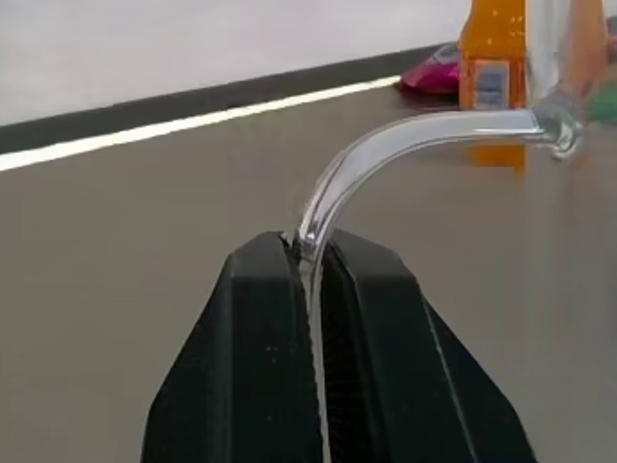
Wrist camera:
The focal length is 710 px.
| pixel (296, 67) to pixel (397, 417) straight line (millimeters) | 755 |
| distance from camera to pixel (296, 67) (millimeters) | 791 |
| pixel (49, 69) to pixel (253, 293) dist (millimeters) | 661 |
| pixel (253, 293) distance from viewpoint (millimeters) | 77 |
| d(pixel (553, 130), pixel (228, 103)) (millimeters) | 672 |
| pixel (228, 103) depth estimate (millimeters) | 752 |
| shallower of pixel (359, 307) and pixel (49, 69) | pixel (359, 307) |
